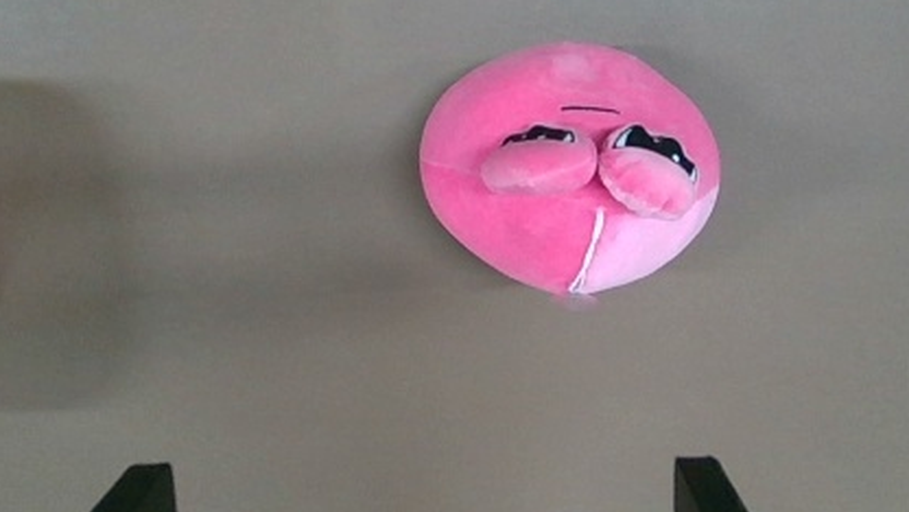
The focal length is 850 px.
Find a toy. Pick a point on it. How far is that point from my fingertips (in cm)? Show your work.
Where the fingertips would meet: pixel (425, 476), depth ≈ 16.4 cm
Toy: pixel (567, 158), depth ≈ 43.8 cm
Forward = object depth - fingertip depth = 43.8 - 16.4 = 27.4 cm
Right of the fingertips ≈ 5.5 cm
Down from the fingertips ≈ -6.4 cm
Distance = sqrt(forward^2 + right^2 + down^2) = sqrt(27.4^2 + 5.5^2 + (-6.4)^2) = 28.7 cm
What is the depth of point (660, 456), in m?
0.65
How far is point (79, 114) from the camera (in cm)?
62.3
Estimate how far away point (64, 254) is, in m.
0.64
